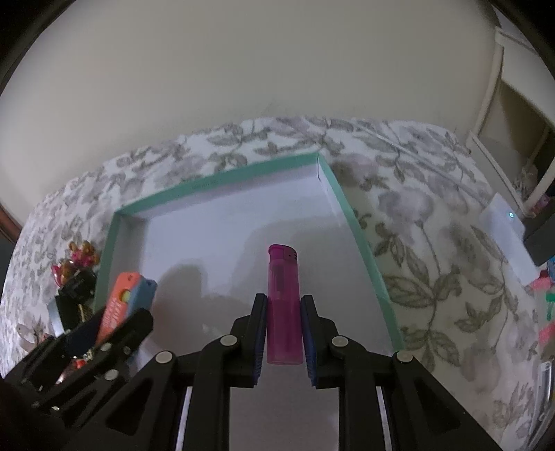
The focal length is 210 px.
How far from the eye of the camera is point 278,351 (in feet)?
0.330

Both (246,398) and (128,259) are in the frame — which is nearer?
(246,398)

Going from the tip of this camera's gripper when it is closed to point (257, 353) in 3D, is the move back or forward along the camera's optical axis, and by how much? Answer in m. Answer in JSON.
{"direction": "back", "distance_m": 0.052}

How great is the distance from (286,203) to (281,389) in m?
0.154

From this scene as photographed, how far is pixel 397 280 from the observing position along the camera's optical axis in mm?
151

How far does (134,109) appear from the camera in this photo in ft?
0.851

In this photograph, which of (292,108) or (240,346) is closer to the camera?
(240,346)

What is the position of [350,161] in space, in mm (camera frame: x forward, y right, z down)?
(221, 78, -94)

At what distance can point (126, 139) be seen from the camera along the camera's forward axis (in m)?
0.304

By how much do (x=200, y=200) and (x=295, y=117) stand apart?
0.194 metres

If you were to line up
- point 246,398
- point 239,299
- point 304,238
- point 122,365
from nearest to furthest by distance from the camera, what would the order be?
point 122,365 → point 246,398 → point 239,299 → point 304,238

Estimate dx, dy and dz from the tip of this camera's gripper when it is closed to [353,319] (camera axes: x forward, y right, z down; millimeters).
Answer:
(9, 50, 17)

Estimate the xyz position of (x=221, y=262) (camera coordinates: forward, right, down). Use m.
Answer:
(0.171, -0.050, 0.015)

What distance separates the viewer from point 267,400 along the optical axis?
0.115 meters

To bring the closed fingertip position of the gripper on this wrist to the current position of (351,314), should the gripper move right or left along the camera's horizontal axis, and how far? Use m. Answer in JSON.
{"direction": "right", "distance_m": 0.049}

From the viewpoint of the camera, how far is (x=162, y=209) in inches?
7.85

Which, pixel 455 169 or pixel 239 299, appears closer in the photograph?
pixel 239 299

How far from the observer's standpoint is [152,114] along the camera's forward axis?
0.275 metres

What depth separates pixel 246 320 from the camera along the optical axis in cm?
9.4

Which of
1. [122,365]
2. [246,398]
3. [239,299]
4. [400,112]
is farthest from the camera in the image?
[400,112]

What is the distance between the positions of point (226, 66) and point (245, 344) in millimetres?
345

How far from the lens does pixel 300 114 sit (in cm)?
29.0

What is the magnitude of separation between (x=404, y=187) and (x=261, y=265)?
0.171 metres

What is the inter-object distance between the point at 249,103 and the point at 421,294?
0.338m

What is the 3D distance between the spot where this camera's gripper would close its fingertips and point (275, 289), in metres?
0.011

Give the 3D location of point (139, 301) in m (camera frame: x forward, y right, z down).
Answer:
(0.122, -0.100, 0.040)

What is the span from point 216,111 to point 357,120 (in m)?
0.224
